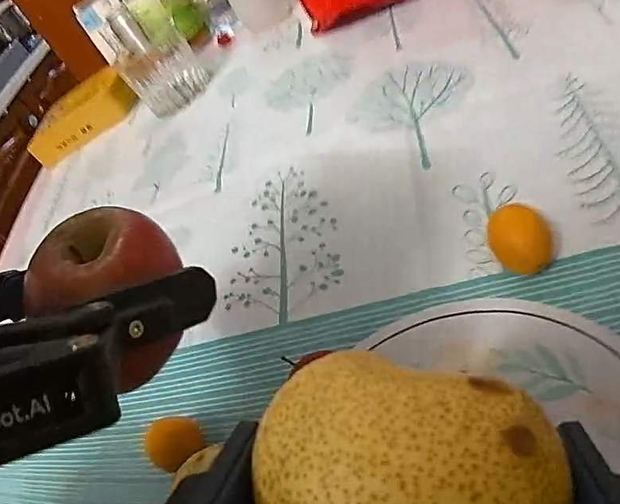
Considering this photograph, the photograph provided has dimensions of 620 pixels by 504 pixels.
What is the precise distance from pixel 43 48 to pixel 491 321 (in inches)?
75.49

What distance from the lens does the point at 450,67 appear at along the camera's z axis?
344mm

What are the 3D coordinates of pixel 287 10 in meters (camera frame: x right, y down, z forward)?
(-0.039, -0.291, 0.536)

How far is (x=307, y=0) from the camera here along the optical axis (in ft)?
1.42

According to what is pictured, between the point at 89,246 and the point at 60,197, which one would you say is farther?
the point at 60,197

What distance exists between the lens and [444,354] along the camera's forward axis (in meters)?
0.22

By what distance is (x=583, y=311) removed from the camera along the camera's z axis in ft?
0.65

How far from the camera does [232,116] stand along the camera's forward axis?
0.44 meters

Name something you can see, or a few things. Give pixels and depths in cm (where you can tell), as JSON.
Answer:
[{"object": "yellow box", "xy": [81, 114], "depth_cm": 57.7}, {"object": "apple", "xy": [102, 250], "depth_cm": 15.8}, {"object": "glass", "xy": [165, 67]}, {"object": "speckled yellow pear", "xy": [407, 486], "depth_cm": 7.0}]

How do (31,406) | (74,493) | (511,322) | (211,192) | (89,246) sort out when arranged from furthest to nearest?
1. (211,192)
2. (74,493)
3. (511,322)
4. (89,246)
5. (31,406)

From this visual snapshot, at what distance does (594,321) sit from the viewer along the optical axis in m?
0.19

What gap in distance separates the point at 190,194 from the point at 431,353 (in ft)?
0.83

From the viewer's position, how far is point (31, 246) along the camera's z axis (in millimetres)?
524

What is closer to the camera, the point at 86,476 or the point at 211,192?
the point at 86,476

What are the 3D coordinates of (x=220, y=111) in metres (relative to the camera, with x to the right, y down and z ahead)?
(-0.092, -0.138, 0.460)

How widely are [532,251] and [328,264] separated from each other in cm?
12.1

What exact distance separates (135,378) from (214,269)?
0.18 meters

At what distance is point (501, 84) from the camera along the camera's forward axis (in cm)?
30.9
